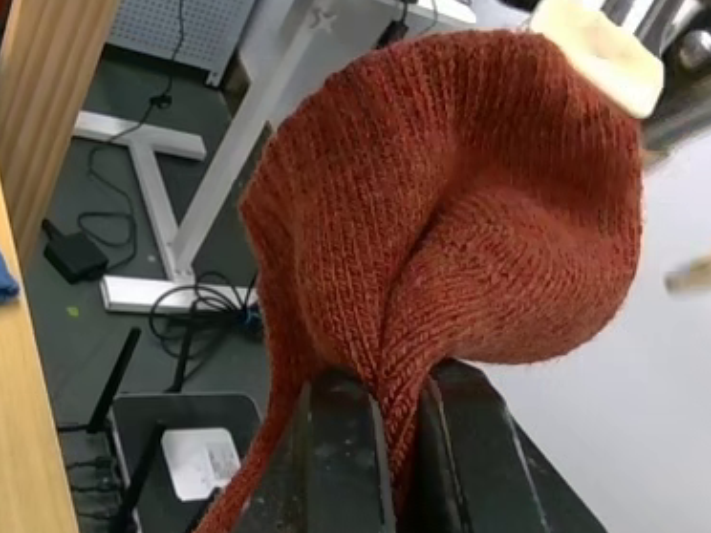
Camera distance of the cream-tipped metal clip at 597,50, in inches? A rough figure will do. Approximately 4 inches.
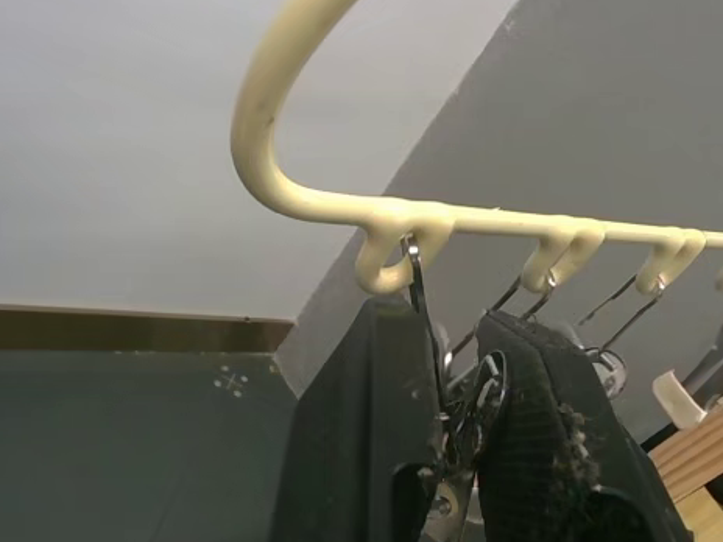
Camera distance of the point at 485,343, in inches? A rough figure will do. Approximately 4 inches.
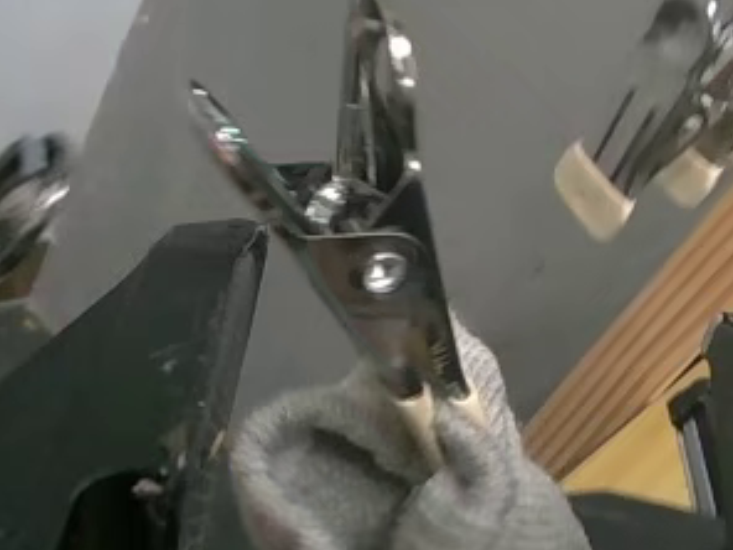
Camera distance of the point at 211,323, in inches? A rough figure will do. Approximately 3 inches.
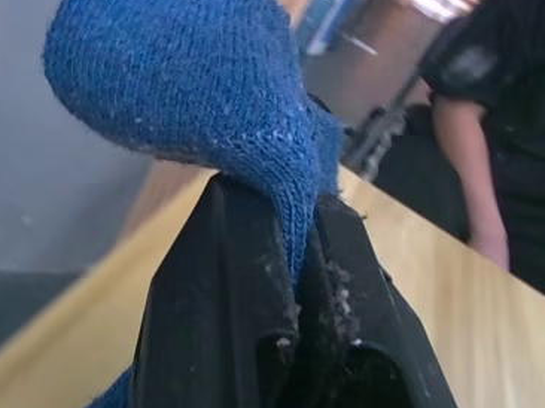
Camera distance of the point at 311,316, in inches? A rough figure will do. Approximately 3 inches.
